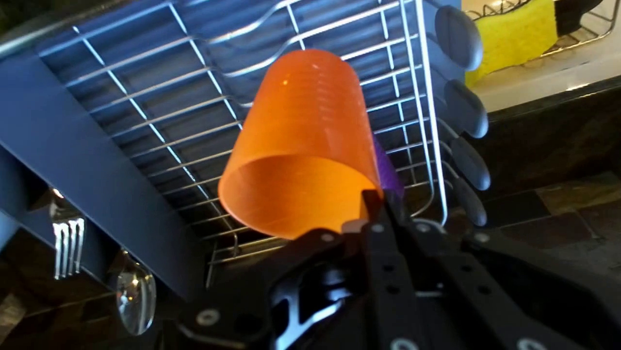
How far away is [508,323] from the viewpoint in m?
0.07

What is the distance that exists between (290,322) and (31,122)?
28.4 centimetres

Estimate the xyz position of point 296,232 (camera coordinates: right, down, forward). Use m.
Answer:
(-0.009, 0.030, 0.190)

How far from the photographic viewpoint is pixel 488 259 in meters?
0.11

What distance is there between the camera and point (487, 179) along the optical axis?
0.983ft

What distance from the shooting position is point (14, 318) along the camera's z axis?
0.62 m

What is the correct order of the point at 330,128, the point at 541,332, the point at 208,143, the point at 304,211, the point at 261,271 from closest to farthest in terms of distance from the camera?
the point at 541,332
the point at 261,271
the point at 330,128
the point at 304,211
the point at 208,143

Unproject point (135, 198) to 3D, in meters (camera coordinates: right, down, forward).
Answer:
(-0.184, 0.023, 0.370)

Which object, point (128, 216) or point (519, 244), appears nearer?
point (519, 244)

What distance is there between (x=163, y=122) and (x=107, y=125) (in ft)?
0.18

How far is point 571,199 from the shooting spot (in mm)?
483

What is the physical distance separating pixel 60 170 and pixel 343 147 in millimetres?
255

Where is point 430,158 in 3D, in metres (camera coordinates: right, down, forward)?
(0.127, -0.019, 0.386)

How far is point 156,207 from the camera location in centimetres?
40.3

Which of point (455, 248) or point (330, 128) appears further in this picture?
point (330, 128)

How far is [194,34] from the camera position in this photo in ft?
1.04

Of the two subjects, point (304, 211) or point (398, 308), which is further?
point (304, 211)

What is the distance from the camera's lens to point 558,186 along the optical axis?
1.630ft

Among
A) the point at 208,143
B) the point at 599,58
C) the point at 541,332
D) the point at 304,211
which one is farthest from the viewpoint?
the point at 599,58

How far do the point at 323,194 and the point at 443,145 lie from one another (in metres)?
0.18

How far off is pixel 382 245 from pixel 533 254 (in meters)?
0.05

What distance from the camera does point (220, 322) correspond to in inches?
3.28

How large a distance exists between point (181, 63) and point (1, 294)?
0.58 metres
